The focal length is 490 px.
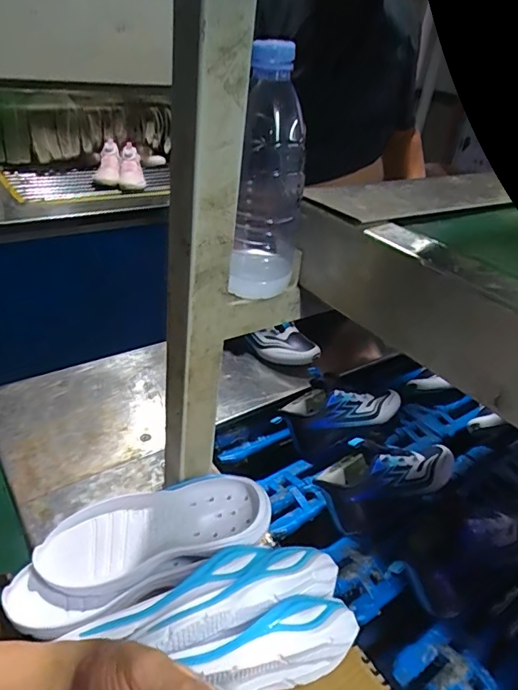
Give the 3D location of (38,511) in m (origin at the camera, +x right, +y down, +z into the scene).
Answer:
(-0.260, 0.196, 0.574)

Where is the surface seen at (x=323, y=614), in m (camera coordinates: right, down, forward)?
(0.056, 0.236, 0.426)

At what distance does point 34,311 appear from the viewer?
4.862 feet

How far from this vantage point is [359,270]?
0.410 metres

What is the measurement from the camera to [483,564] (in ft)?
1.931

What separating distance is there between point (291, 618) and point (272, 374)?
46.2 centimetres

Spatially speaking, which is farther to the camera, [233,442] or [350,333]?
[350,333]

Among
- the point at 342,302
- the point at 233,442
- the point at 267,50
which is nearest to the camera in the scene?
the point at 267,50

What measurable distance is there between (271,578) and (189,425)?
0.526 feet

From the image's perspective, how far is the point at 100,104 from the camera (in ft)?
5.486

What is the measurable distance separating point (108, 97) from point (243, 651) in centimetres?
175.4

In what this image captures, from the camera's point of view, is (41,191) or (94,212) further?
(41,191)

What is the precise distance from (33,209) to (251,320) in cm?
112.8

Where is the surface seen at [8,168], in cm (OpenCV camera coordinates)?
(-82.1, -57.8, 159.0)

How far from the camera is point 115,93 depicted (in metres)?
1.705

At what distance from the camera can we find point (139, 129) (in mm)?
1808

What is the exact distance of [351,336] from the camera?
51.30 inches

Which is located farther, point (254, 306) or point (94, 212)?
point (94, 212)

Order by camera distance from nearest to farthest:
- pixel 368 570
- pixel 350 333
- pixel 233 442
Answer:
pixel 368 570 < pixel 233 442 < pixel 350 333

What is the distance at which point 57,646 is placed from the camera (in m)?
0.318

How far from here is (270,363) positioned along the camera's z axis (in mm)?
855

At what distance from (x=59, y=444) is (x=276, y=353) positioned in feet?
1.226

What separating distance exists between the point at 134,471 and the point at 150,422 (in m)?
0.091
